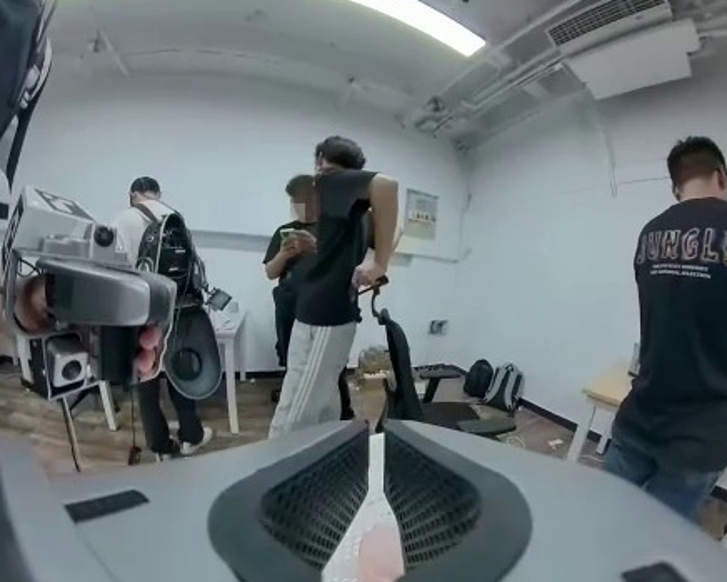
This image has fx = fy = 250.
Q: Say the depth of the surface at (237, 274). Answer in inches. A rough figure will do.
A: 90in.
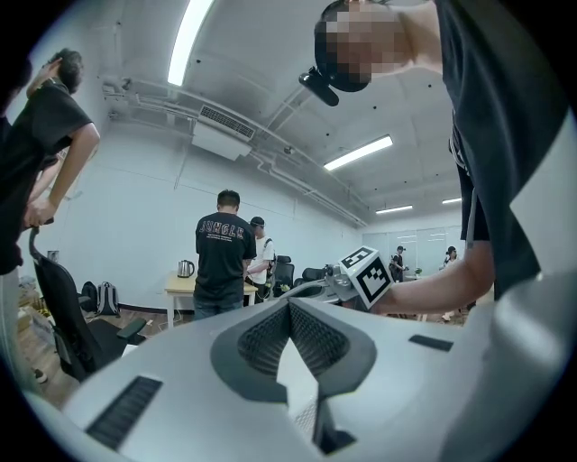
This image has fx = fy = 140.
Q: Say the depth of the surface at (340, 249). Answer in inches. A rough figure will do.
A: 191in.
